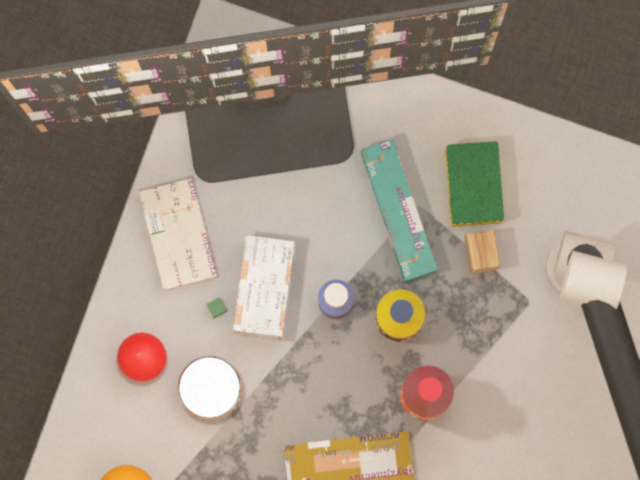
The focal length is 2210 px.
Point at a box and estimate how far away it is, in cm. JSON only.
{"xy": [178, 234], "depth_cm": 295.8}
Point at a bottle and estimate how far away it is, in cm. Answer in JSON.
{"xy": [426, 393], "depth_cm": 277.8}
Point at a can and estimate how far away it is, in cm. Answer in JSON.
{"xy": [210, 388], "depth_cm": 292.3}
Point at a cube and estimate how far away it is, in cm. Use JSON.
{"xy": [216, 307], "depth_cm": 295.1}
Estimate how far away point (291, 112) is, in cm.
299.2
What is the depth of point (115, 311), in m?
2.971
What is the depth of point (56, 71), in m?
2.515
